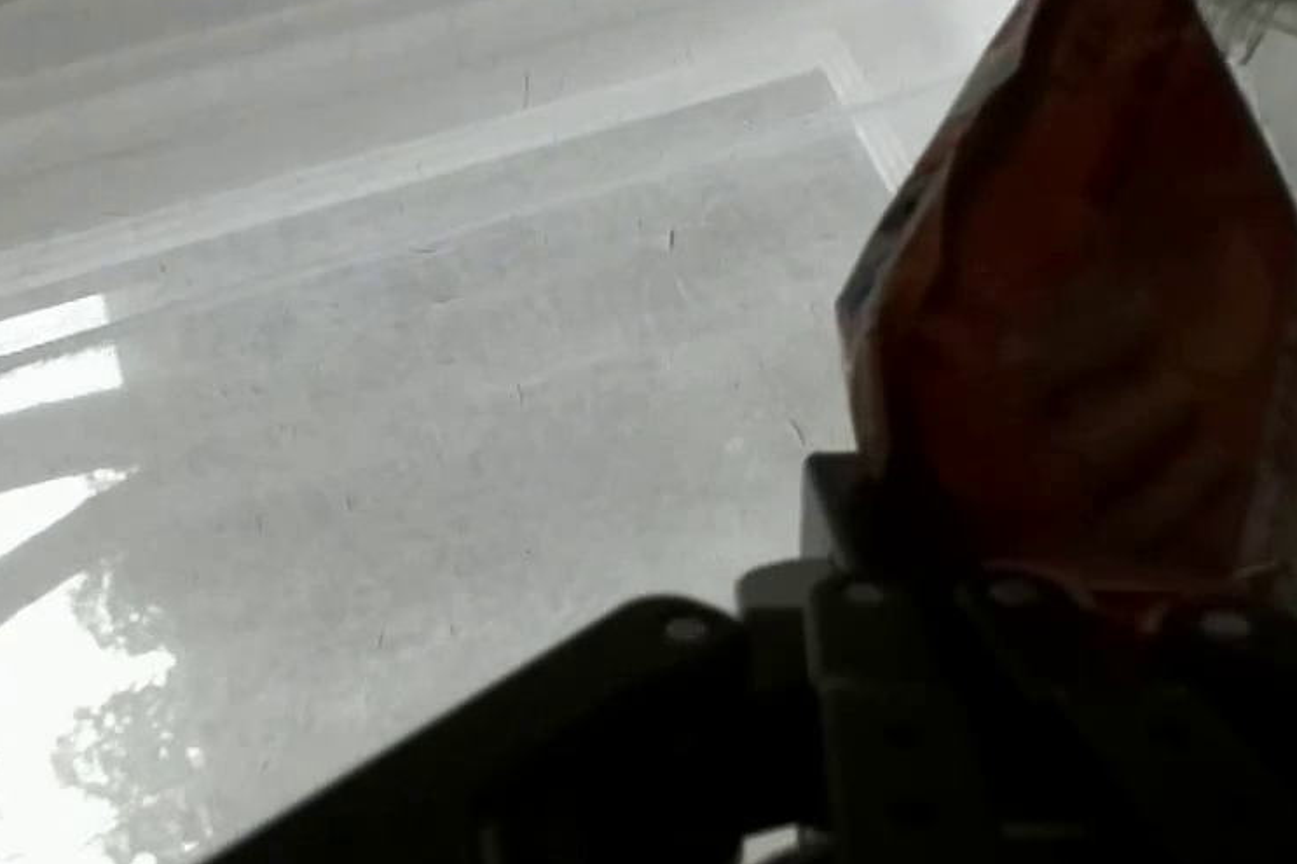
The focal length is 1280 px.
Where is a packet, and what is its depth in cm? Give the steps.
Pixel: (1121, 332)
Endpoints: (849, 389), (1278, 171)
Size in pixels = √((1278 − 849)² + (389 − 171)²) = 481 px
Physical size ≈ 5.9 cm
Distance from the camera = focal length × physical size / size in pixels = 1280 × 5.9 / 481 = 15.7 cm
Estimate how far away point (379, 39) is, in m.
0.523
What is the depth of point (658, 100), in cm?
51.7
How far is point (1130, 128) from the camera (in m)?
0.155
